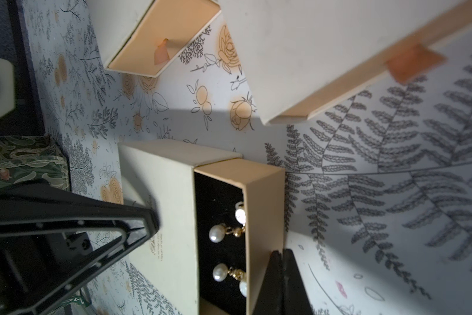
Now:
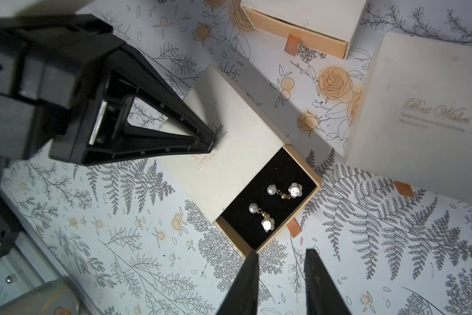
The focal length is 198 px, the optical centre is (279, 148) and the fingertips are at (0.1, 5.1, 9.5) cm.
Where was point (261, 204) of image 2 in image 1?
[229, 261]
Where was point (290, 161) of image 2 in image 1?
[212, 181]
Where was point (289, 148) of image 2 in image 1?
[212, 166]
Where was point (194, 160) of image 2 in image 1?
[153, 252]
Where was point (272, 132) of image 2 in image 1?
[179, 164]
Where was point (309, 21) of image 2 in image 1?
[136, 9]
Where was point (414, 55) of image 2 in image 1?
out of view
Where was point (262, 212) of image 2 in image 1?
[233, 271]
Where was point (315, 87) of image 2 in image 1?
[223, 69]
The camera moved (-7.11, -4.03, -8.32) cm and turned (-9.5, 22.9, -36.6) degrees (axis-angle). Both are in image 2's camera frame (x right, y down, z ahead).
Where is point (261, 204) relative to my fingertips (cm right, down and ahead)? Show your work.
In image 1: (229, 261)
Lens distortion: small
Corrected for the turn = (229, 261) rotated by (9.5, -22.9, 36.6) degrees = (76, 158)
Shift in x = 76 − 261 = -185 px
Pixels from centre = 76 − 279 = -203 px
Depth = (focal length × move right − pixels from centre × move ahead) ÷ shift = (198 × (-7.11) − (-203) × (-8.32)) ÷ (-185) = (-1407.78 − 1688.96) ÷ (-185) = -3096.74 ÷ (-185) = 16.7 cm
Right of the camera ≈ -1.6 cm
Down from the camera ≈ 4.5 cm
Offset = (right, down, depth) − fingertips = (-1.6, 4.5, 16.7) − (0.1, 5.1, 9.5) = (-1.7, -0.6, 7.2) cm
If I closed now, would that point be between the fingertips? no
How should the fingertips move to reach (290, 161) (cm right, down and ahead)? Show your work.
In image 1: (212, 181)
Lens distortion: small
Corrected for the turn = (212, 181) rotated by (9.5, -22.9, 36.6) degrees = (111, 65)
Shift in x = 111 − 290 = -179 px
Pixels from centre = 111 − 279 = -168 px
Depth = (focal length × move right − pixels from centre × move ahead) ÷ shift = (198 × (-7.11) − (-168) × (-8.32)) ÷ (-179) = (-1407.78 − 1397.76) ÷ (-179) = -2805.54 ÷ (-179) = 15.7 cm
Right of the camera = (x − centre x) × depth ÷ focal length = (290 − 279) × 15.7 ÷ 198 = 0.9 cm
Down from the camera = (y − centre y) × depth ÷ focal length = (161 − 148) × 15.7 ÷ 198 = 1.0 cm
Offset = (right, down, depth) − fingertips = (0.9, 1.0, 15.7) − (0.1, 5.1, 9.5) = (0.8, -4.1, 6.2) cm
If I closed now, would that point be between the fingertips? no
